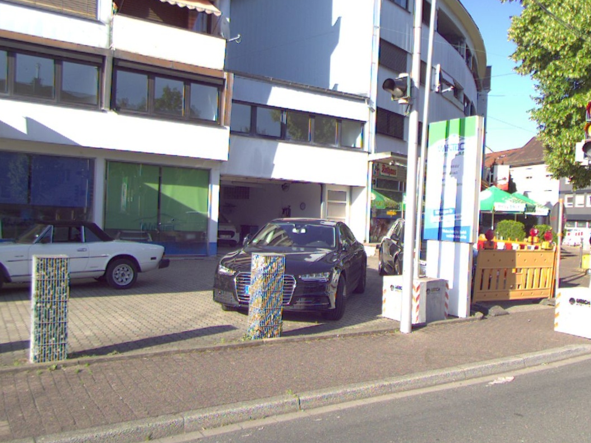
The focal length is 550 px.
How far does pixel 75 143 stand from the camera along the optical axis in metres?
16.1

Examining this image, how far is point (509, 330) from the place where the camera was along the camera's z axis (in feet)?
24.4

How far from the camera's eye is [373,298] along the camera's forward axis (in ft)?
32.2

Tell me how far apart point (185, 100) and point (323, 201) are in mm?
7930

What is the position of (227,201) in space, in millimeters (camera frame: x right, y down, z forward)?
(-3312, -924, 27063)

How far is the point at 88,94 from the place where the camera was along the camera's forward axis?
55.8 feet

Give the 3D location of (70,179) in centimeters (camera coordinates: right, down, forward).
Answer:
(-654, -117, 1612)

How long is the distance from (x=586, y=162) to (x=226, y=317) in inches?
224

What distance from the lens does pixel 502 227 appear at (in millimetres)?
20404

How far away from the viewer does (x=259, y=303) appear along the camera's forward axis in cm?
646

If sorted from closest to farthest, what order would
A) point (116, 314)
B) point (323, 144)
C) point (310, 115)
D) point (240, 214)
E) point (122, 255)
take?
point (116, 314), point (122, 255), point (323, 144), point (310, 115), point (240, 214)

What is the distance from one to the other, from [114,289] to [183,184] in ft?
27.0

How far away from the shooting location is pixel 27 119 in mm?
14828

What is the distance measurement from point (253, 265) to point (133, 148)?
11.5 metres

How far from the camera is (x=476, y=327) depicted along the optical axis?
7.56 metres

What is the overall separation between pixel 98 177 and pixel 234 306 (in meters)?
9.74

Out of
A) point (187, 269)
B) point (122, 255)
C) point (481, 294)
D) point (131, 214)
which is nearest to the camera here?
point (481, 294)

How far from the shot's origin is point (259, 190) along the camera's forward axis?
25.8 meters

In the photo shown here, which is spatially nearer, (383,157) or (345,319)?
(345,319)

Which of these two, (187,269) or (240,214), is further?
(240,214)

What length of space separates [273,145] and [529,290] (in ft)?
36.5

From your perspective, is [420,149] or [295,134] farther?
[295,134]

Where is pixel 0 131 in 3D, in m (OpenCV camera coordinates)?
(-7.69, -2.25, 14.55)
